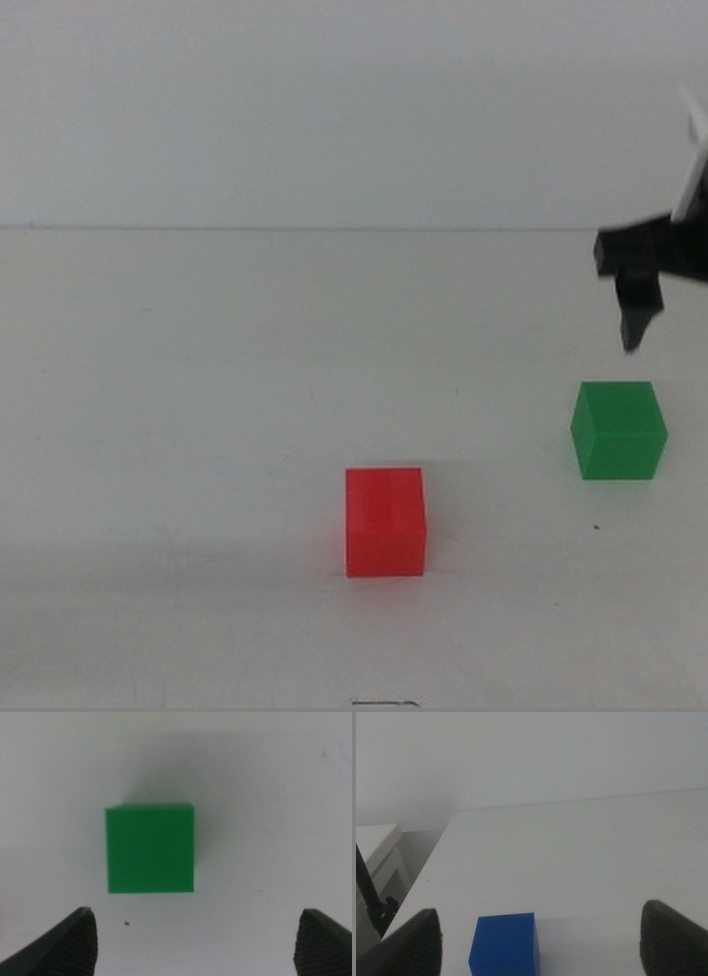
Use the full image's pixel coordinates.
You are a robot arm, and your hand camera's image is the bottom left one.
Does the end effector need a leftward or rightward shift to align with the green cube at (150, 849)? left
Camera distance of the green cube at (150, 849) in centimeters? 19.6
